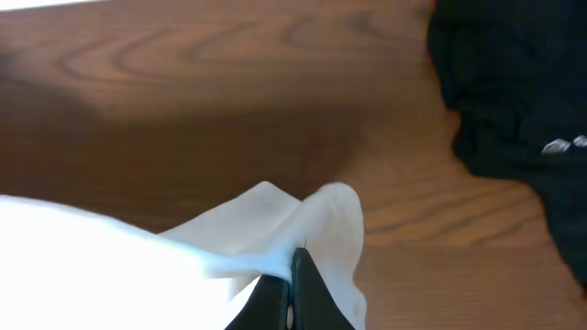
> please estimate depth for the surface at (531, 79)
The surface at (531, 79) sits about 29.6 cm away.
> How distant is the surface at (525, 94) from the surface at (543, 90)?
Close to 1.7 cm.
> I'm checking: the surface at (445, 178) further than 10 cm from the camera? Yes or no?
yes
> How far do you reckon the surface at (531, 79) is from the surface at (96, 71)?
roughly 53.4 cm
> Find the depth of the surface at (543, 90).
Roughly 29.1 cm from the viewpoint.
